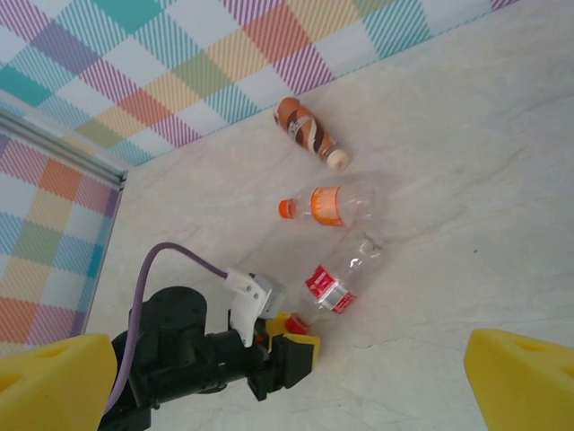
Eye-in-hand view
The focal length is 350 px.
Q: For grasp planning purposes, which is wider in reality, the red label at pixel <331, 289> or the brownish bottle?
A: the brownish bottle
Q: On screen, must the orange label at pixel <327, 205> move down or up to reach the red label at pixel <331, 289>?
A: down
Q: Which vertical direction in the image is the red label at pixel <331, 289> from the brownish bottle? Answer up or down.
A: down
